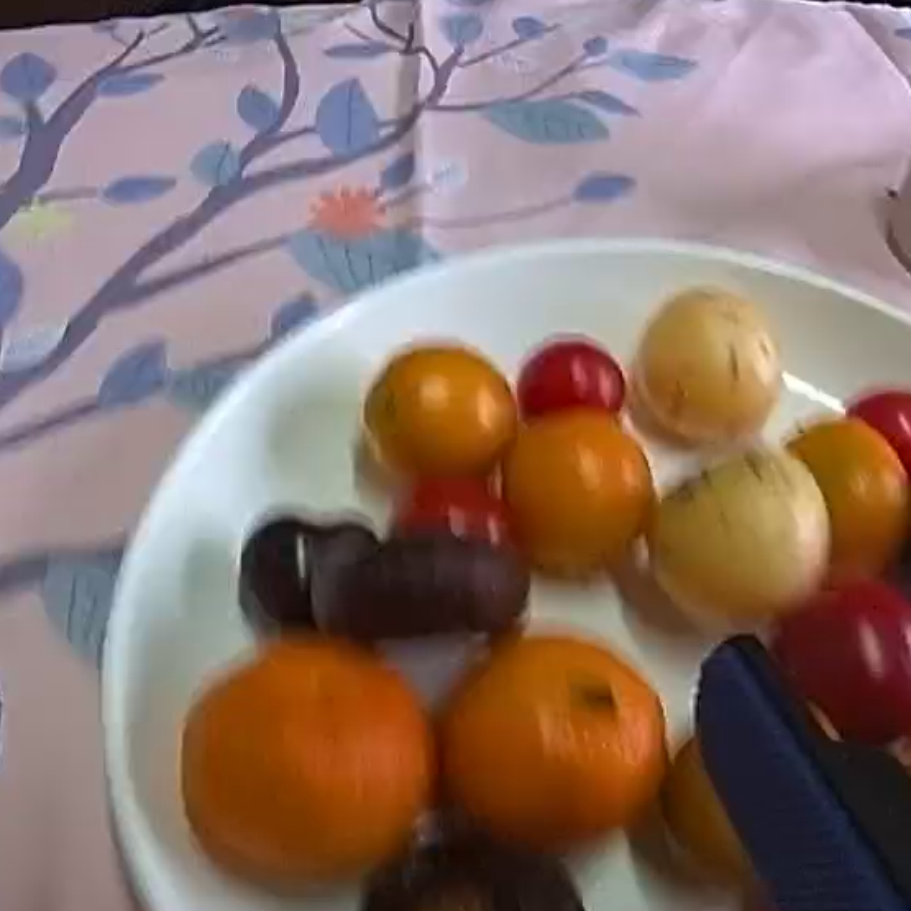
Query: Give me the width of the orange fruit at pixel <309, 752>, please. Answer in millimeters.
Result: 44 millimeters.
